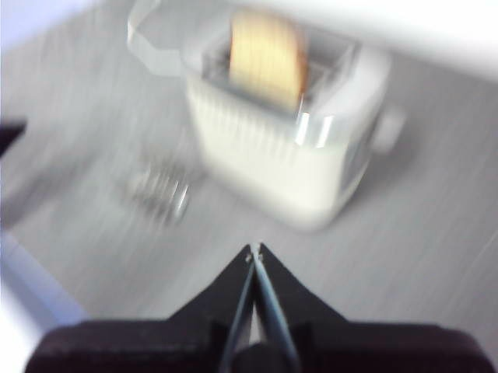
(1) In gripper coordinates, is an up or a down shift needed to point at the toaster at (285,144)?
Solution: down
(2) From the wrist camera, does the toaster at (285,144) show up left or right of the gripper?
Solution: right
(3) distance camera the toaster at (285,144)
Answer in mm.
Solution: 407
